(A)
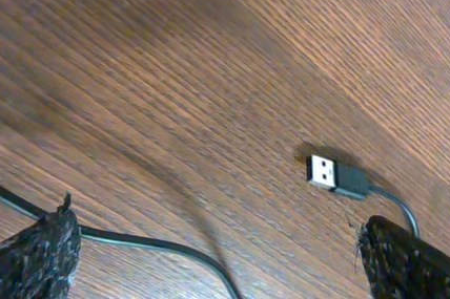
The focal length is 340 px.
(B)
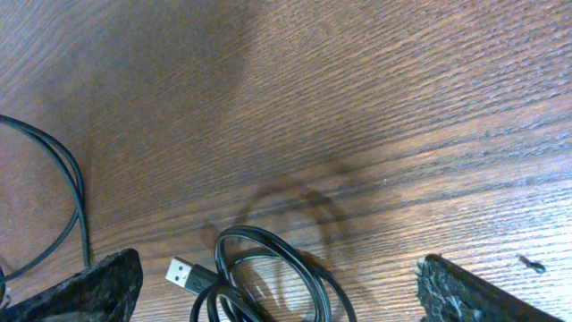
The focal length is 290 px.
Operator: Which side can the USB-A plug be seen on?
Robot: left
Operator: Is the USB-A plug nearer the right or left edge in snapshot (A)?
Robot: right
